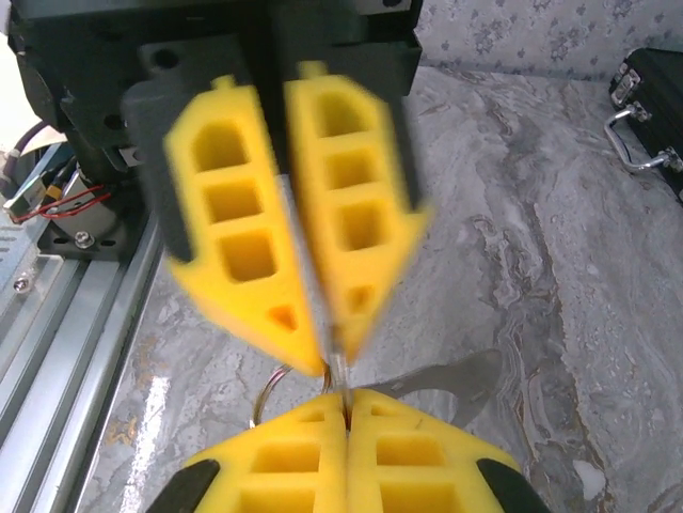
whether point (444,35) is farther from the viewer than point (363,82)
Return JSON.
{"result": true}

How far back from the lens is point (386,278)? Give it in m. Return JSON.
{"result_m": 0.090}

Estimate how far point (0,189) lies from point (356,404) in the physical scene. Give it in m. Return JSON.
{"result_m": 0.412}

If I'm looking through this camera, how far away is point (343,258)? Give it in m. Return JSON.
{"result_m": 0.088}

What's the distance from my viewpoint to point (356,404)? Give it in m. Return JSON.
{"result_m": 0.084}

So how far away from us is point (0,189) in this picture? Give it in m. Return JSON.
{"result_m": 0.355}

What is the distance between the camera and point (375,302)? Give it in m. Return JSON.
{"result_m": 0.090}

